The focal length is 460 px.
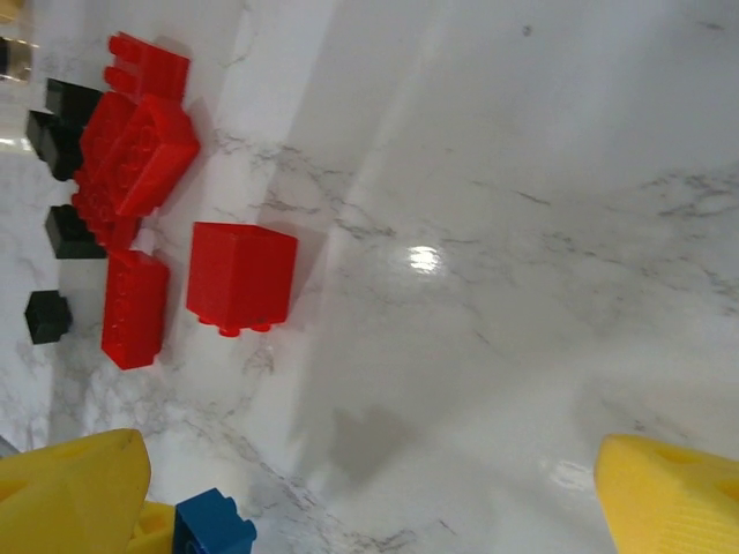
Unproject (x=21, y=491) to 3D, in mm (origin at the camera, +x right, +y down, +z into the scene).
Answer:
(-51, 31, 66)

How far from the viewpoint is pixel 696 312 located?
108 millimetres

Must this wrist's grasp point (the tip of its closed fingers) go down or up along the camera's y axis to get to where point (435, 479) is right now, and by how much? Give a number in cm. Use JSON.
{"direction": "down", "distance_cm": 3.3}

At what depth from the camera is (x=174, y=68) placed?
23.9 centimetres

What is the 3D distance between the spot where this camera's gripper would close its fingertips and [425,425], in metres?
0.07

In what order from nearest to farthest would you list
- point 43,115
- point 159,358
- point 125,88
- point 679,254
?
point 679,254, point 125,88, point 159,358, point 43,115

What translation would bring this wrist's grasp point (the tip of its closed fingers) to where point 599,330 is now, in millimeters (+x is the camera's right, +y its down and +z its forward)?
(62, -23, 29)

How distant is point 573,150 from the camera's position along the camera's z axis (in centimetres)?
12.4

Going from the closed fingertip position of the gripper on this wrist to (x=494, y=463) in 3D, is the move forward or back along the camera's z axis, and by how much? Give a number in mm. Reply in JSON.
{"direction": "forward", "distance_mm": 50}

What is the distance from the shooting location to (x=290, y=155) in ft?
0.64

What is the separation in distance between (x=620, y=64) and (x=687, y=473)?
0.10m

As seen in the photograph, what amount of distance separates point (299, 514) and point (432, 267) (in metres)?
0.13

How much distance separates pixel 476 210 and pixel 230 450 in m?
0.18

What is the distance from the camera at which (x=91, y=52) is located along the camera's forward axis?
1.049 ft

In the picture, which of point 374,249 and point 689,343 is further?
point 374,249

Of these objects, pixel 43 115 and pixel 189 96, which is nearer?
pixel 189 96

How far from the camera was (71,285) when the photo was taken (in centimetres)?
36.7

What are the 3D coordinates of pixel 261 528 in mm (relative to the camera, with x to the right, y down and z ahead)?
(-53, 122, 222)

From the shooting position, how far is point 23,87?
1.366 feet

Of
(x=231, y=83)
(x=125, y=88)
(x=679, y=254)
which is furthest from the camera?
(x=125, y=88)

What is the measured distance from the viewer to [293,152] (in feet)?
0.64

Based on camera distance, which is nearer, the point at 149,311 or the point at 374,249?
the point at 374,249

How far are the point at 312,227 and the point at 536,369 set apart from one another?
104mm

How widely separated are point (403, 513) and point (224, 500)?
84 mm

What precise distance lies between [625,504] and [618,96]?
97 millimetres

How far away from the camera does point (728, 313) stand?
0.343 feet

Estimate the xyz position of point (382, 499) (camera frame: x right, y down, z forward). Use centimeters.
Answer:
(0.5, 8.3, 17.2)
